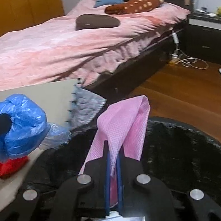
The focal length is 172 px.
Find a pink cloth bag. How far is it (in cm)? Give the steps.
Position in the image: (123, 128)
Opposite edges: (94, 138), (141, 154)
Size in the image = sqrt((141 - 94)**2 + (154 - 138)**2) = 50 px
True size ~ 3.9 cm
Depth = focal length * true size / size in the image = 172 * 3.9 / 50 = 13.4 cm
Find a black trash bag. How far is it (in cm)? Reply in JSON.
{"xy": [196, 159], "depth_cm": 27.2}
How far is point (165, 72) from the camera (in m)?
1.453
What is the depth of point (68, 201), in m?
0.064
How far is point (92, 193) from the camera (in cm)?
7.3
